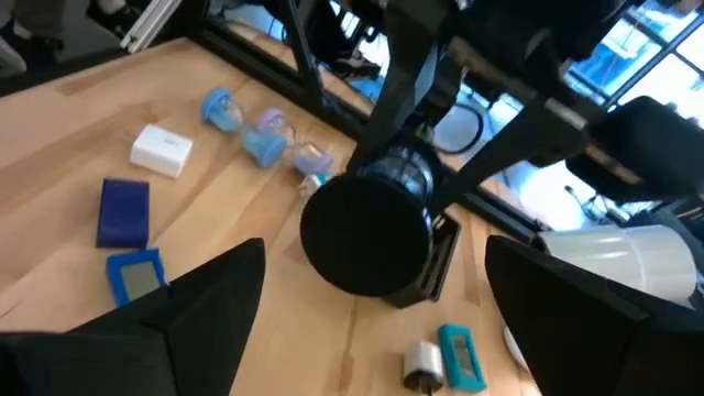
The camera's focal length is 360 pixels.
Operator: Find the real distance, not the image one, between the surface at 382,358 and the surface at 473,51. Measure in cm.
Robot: 27.2 centimetres
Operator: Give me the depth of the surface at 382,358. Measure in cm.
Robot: 32.7 centimetres
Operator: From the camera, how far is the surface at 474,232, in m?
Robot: 0.567 metres
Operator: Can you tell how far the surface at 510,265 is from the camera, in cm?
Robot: 9.2 centimetres
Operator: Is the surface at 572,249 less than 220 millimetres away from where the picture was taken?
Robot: no
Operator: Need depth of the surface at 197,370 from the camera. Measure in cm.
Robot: 6.7 centimetres
